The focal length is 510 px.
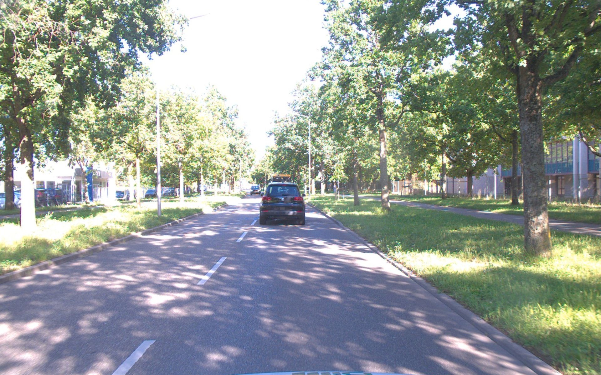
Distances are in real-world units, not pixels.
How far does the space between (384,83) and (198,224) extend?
36.2 feet

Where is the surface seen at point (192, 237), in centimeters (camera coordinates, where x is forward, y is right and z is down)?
(1551, -347, 156)

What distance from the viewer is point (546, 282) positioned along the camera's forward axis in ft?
24.0

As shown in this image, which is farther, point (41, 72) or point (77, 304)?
point (41, 72)

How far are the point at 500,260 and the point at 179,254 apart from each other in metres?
6.88

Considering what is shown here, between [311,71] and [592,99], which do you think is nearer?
[592,99]

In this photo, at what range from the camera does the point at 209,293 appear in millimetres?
7164

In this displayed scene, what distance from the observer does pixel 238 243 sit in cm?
1331

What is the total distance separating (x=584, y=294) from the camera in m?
6.33

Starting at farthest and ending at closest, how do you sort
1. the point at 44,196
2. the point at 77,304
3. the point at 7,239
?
the point at 44,196 → the point at 7,239 → the point at 77,304

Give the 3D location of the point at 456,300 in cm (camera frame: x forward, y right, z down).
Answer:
(674, 202, 148)

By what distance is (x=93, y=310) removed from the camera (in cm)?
640

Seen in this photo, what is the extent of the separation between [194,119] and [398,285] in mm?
32278

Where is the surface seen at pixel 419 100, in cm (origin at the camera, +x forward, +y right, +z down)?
(2581, 581, -408)

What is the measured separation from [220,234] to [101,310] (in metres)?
9.72

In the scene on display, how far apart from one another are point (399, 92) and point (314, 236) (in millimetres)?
9485

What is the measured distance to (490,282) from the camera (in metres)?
7.23

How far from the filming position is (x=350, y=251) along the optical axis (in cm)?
1204

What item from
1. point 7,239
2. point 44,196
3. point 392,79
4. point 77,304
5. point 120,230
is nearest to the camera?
point 77,304

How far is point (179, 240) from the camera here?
48.5 feet

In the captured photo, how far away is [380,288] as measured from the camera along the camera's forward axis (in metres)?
7.66

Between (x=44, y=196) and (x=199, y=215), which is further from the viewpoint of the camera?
(x=44, y=196)

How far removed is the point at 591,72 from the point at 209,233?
13000 mm
